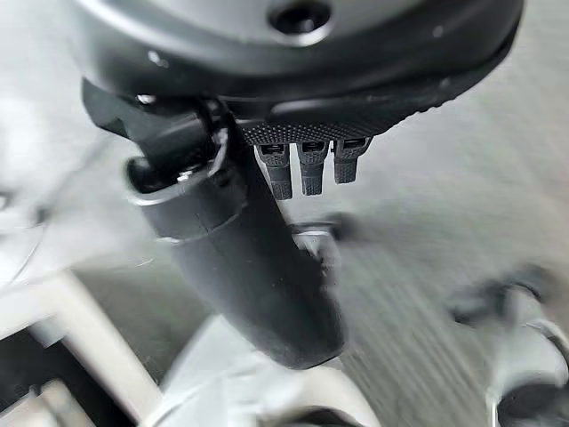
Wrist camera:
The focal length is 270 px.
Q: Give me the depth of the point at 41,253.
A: 87.7 centimetres.
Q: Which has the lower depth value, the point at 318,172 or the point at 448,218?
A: The point at 318,172.
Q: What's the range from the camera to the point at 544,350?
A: 34.8 centimetres.
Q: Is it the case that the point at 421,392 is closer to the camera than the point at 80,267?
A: Yes.
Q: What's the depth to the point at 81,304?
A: 75.3 centimetres.
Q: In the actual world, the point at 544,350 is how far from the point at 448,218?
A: 29.5 centimetres.
